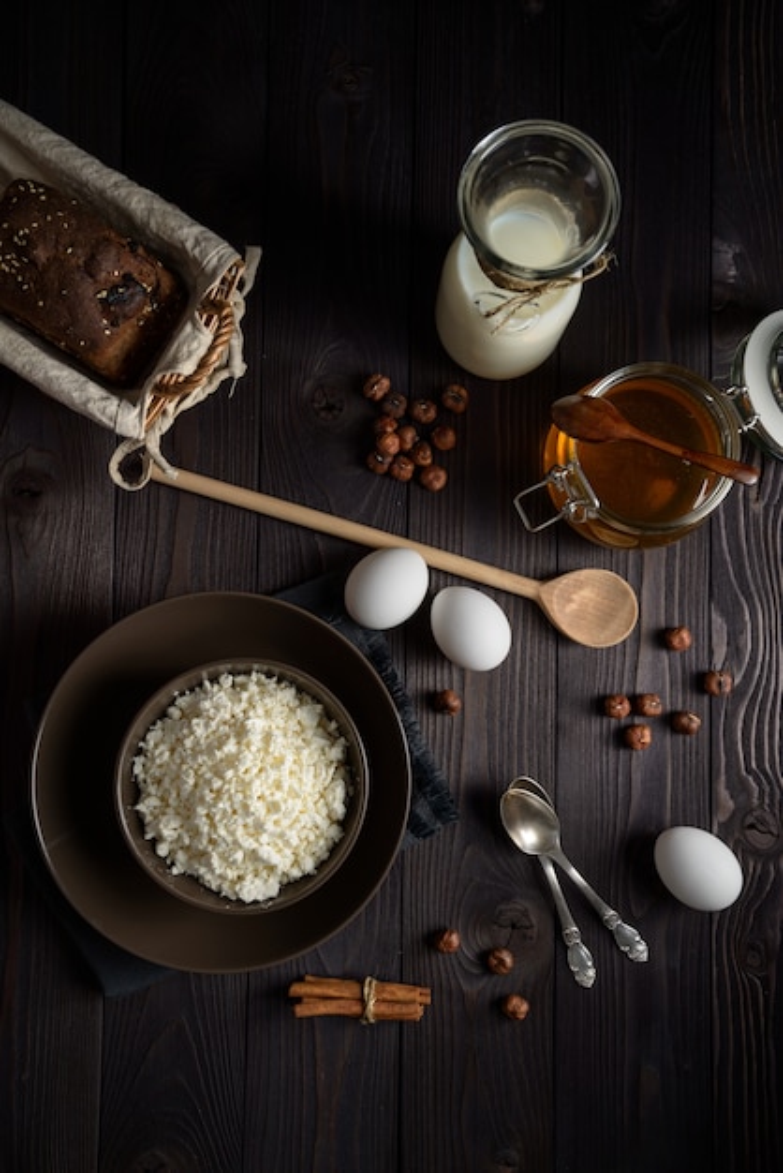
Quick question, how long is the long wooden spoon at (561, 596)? 31.8 centimeters
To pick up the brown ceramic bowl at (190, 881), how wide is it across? 14.7 centimeters
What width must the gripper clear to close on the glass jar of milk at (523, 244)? 8.8 centimeters
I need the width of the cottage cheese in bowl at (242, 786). 14.4 centimeters
